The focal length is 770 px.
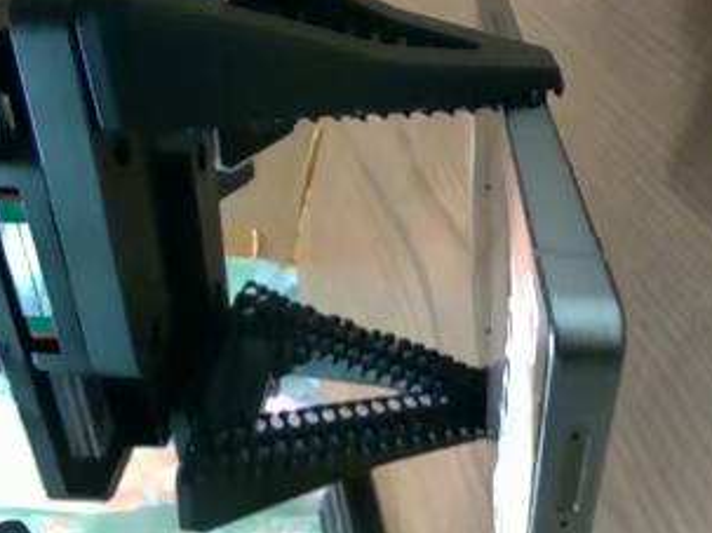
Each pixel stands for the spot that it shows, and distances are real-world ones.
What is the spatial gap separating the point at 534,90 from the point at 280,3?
0.176ft

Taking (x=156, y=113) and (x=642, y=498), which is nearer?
(x=156, y=113)

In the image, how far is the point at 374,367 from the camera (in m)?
0.188

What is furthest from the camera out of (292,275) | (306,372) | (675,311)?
(292,275)

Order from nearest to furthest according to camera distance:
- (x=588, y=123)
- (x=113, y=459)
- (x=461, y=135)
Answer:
(x=113, y=459) < (x=588, y=123) < (x=461, y=135)

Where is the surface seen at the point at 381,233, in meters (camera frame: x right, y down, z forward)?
(0.019, -0.023, 0.543)

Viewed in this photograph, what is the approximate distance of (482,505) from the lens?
350 millimetres

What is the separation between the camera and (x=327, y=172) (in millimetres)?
728

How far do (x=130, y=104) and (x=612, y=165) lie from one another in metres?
0.211

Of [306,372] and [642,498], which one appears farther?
[642,498]

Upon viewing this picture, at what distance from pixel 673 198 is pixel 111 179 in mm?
186

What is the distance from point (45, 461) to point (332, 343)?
7.1 cm

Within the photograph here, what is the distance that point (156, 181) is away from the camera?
0.158 metres

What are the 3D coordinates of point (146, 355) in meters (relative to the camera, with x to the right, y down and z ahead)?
(-0.039, 0.017, 0.145)

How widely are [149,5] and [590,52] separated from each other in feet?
0.764

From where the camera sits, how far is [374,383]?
0.618ft

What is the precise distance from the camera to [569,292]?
0.085 metres

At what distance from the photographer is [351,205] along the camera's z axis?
0.630 m

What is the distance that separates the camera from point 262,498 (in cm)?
16.4

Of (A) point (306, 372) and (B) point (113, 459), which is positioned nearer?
(B) point (113, 459)

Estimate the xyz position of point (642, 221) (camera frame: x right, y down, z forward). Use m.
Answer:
(0.099, -0.015, 0.258)

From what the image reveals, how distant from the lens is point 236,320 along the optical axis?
0.204 meters

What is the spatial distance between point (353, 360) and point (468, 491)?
20.3 centimetres
